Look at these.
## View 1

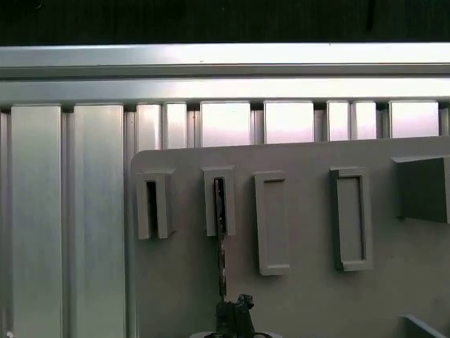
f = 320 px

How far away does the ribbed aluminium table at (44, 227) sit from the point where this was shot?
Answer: Approx. 19.1 centimetres.
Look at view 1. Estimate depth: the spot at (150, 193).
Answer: Approx. 16.9 centimetres.
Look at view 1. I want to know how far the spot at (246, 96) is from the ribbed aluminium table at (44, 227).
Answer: Approx. 15.0 centimetres.
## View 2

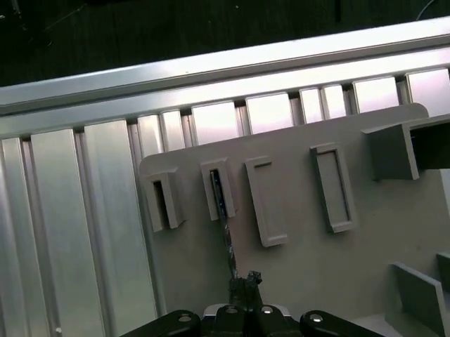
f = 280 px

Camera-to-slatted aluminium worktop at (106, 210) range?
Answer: Approx. 20.0 centimetres.
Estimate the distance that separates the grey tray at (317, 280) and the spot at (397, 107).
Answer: Approx. 13.6 centimetres.
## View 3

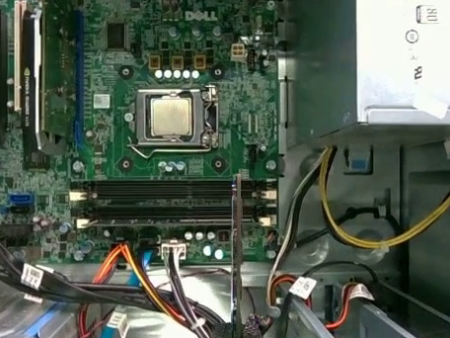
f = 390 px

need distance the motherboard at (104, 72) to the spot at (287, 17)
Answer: Approx. 15.8 centimetres.
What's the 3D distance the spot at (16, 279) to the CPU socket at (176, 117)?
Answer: Approx. 16.4 centimetres.
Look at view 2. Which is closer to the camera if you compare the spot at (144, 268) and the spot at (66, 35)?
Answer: The spot at (144, 268).
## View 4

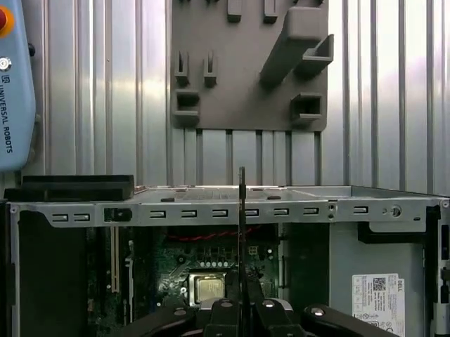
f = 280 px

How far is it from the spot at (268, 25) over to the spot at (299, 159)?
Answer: Approx. 18.0 centimetres.
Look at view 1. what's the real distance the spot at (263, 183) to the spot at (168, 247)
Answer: Approx. 6.9 centimetres.
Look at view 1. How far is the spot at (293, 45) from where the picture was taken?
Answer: Approx. 20.3 centimetres.
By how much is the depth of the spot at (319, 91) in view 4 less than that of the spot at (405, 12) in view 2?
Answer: 63.9 centimetres.
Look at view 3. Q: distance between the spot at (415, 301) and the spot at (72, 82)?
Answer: Approx. 29.4 centimetres.
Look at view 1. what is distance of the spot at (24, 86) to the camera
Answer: Approx. 19.3 centimetres.
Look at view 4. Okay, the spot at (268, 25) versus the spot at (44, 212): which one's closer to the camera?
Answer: The spot at (44, 212).
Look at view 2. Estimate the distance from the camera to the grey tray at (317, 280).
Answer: Approx. 19.5 centimetres.
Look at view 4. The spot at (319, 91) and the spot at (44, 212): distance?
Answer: Approx. 33.5 centimetres.
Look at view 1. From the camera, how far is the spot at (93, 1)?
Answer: Approx. 96.5 centimetres.
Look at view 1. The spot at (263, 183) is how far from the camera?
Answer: Approx. 18.2 centimetres.
